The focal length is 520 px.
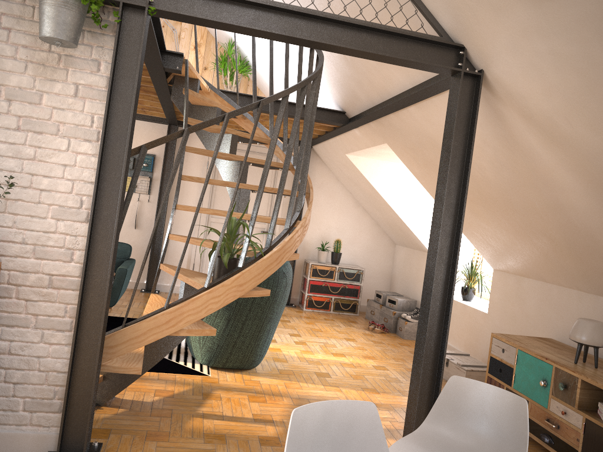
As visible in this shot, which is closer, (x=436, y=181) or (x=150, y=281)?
(x=436, y=181)

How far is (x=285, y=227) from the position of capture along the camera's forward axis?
360 cm

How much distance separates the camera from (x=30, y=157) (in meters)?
2.67

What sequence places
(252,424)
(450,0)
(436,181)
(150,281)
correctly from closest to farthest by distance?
(450,0)
(252,424)
(436,181)
(150,281)

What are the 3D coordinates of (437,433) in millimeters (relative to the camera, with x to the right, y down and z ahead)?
(522, 883, 2005)

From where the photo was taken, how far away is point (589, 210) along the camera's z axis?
10.7 ft

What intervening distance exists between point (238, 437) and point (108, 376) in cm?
93

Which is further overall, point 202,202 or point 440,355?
point 202,202

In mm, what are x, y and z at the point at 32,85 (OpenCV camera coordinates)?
(-1372, -603, 2662)

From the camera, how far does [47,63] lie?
268cm

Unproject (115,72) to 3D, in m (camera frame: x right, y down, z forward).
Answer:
(-0.96, -0.68, 2.70)

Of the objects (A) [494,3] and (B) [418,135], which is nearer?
(A) [494,3]

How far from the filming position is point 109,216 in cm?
271

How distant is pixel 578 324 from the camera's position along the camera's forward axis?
3569 mm

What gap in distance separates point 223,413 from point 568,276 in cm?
286

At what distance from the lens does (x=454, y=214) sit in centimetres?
309

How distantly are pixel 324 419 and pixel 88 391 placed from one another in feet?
5.47

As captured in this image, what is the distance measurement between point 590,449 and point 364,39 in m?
2.79

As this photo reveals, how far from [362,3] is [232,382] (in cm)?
299

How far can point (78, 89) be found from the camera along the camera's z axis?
2707 millimetres

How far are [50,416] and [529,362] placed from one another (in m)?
3.15

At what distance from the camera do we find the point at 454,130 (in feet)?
9.93

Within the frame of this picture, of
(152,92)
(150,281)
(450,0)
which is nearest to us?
(450,0)
